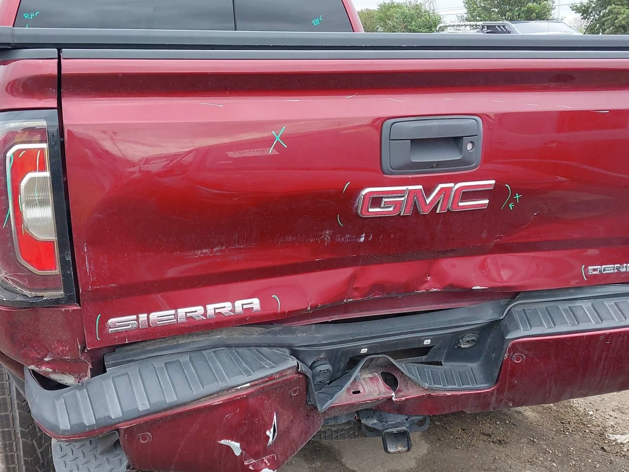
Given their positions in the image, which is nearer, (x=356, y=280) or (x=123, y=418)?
(x=123, y=418)

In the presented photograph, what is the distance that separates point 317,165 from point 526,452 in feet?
6.44

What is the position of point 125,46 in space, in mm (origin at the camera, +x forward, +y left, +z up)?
(1752, 504, 502)

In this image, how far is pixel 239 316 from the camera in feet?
6.07

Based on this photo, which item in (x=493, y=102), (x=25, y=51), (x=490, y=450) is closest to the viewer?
(x=25, y=51)

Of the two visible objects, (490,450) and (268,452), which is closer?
(268,452)

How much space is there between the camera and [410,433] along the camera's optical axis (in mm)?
2324

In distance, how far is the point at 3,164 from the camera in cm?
156

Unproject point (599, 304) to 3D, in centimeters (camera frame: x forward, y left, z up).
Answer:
(218, -94, -23)

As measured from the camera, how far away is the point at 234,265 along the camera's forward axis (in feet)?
5.96

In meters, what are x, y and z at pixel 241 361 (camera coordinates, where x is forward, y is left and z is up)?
(1.80, 0.20, -0.35)

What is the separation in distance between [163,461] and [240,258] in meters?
0.59

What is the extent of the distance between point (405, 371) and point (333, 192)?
62 centimetres

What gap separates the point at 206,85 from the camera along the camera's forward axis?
1.72 m

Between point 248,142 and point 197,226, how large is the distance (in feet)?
0.85

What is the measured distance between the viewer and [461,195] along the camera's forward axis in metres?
1.96

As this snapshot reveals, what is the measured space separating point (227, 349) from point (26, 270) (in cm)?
57

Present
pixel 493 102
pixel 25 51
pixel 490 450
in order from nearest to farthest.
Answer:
pixel 25 51
pixel 493 102
pixel 490 450

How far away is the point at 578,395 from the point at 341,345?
844 millimetres

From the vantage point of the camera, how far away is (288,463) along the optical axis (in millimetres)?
2946

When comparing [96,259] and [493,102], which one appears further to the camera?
[493,102]

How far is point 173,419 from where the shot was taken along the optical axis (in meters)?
1.67

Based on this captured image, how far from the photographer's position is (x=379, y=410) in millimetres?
2091
